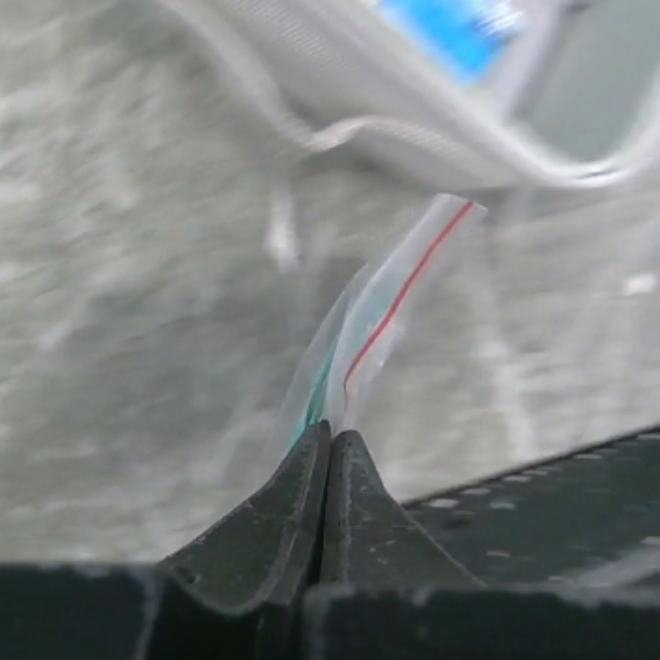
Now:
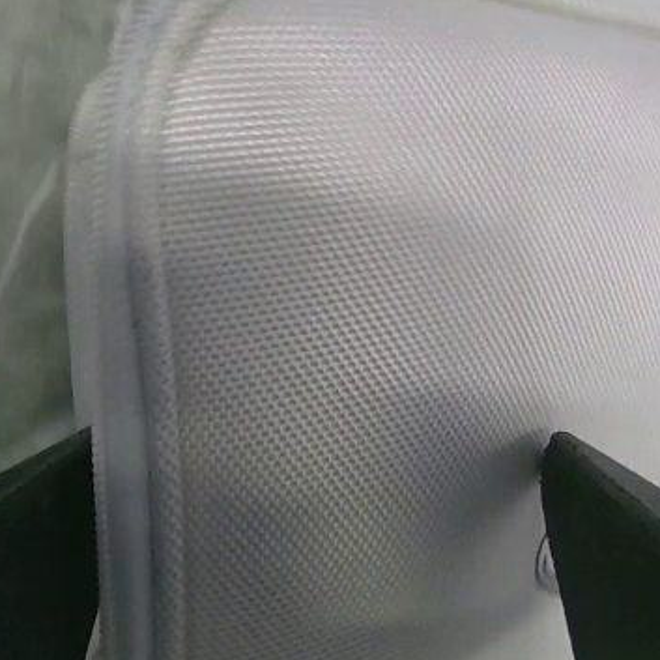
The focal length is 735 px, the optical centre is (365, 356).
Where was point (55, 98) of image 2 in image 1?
out of view
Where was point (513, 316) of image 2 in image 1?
out of view
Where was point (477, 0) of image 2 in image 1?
out of view
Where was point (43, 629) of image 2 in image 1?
on the gripper
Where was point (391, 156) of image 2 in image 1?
out of view
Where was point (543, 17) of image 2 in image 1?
out of view
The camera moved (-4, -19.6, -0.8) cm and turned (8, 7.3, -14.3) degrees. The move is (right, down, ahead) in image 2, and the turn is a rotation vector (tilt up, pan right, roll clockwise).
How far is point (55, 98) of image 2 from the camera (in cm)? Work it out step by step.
Same point in image 1: out of view, so can't triangulate
Estimated depth ≈ 18.6 cm
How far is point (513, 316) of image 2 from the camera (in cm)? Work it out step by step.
Same point in image 1: out of view, so can't triangulate
Estimated depth ≈ 14.2 cm
